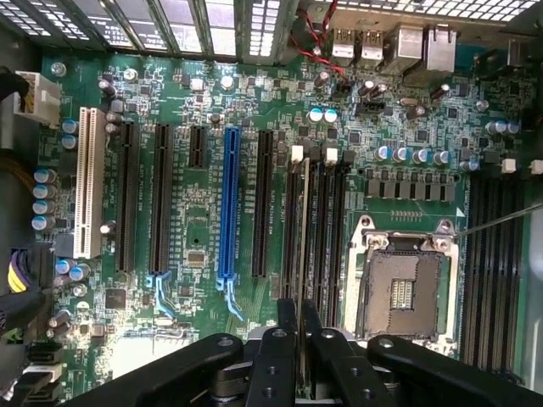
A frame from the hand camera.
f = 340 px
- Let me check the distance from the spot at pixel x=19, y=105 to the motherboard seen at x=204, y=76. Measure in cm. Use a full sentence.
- The estimated distance from the motherboard seen at x=204, y=76 to the spot at pixel x=19, y=105 is 10.0 cm.
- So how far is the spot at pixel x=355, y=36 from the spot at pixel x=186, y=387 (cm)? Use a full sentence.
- Measured in 3D, the distance from the spot at pixel x=355, y=36 to the spot at pixel x=186, y=387 is 20.5 cm.
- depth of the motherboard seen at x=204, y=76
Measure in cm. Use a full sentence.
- In this image, the depth of the motherboard seen at x=204, y=76 is roughly 20.6 cm.
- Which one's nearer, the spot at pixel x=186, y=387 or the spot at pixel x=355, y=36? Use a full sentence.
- In the depth comparison of the spot at pixel x=186, y=387 and the spot at pixel x=355, y=36, the closer one is the spot at pixel x=186, y=387.
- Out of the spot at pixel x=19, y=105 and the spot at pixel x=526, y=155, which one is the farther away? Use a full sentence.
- Given the spot at pixel x=19, y=105 and the spot at pixel x=526, y=155, the farther one from the lens is the spot at pixel x=526, y=155.
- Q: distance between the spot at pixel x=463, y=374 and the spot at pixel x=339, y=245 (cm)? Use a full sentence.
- The direct distance between the spot at pixel x=463, y=374 and the spot at pixel x=339, y=245 works out to 12.9 cm.
